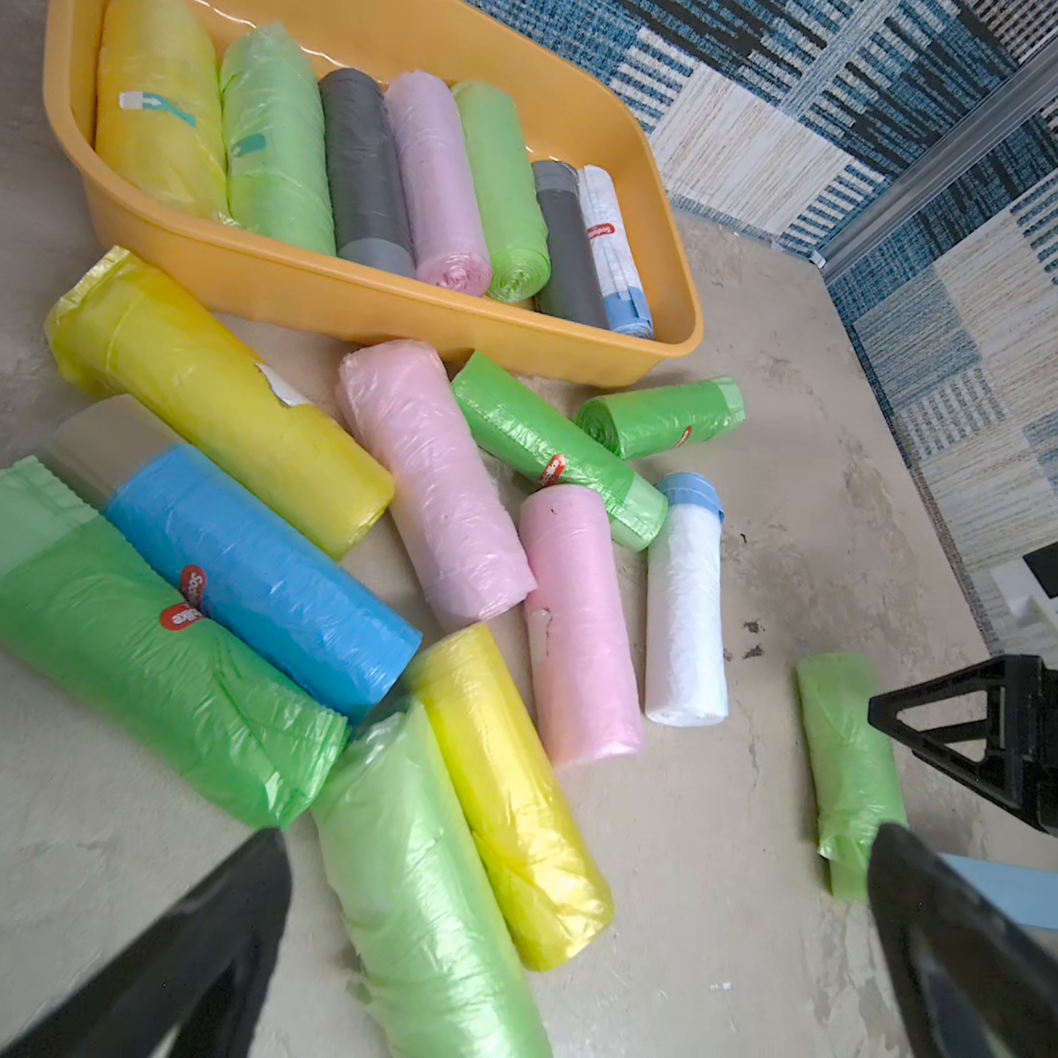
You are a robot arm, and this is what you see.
So how long's the pink roll at <572, 607> (millimetres)?
Answer:
Approx. 128 mm.
Wider than 30 mm? I mean the pink roll at <572, 607>.
Answer:
Yes.
Say the depth of the pink roll at <572, 607>. In millimetres, please.
Answer:
Approx. 294 mm.
